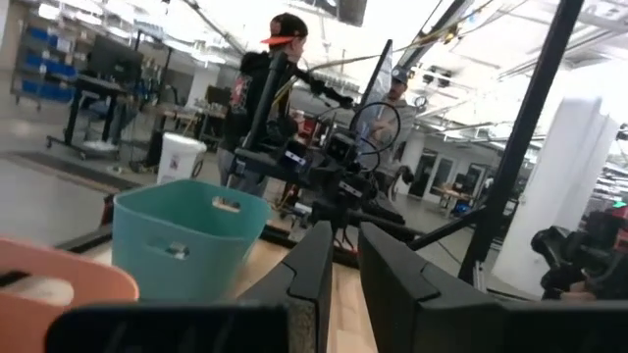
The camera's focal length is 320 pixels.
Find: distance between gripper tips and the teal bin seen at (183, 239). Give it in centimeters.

32.3 centimeters

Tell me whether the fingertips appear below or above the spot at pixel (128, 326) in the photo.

above

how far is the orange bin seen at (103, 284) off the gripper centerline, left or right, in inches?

7.0 inches left

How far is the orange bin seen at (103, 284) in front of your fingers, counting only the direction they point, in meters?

0.107 meters

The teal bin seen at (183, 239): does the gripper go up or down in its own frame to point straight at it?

down

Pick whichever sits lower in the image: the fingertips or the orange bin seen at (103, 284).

the orange bin seen at (103, 284)

